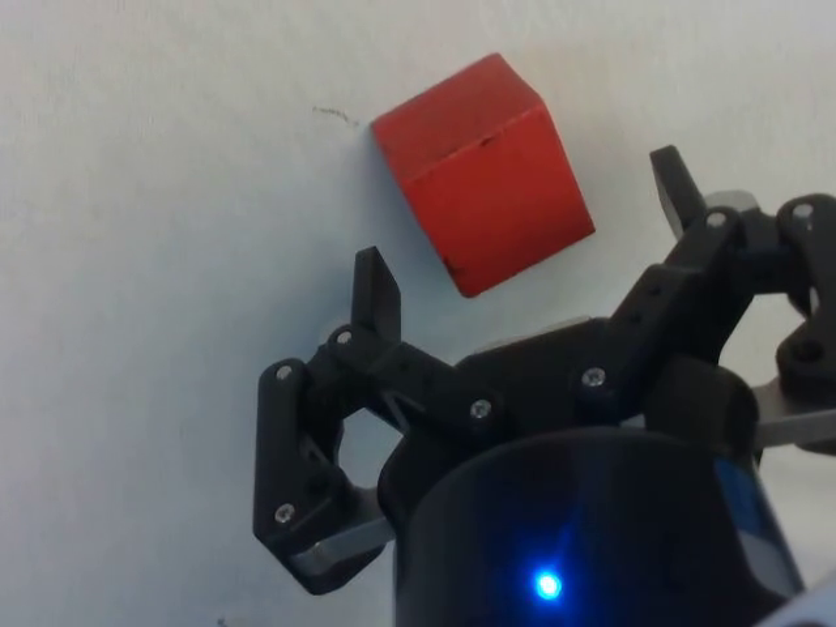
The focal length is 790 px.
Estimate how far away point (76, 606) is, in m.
0.368
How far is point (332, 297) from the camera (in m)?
0.303
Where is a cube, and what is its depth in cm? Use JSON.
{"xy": [480, 174], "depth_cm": 23.3}
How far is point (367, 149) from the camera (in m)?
0.273
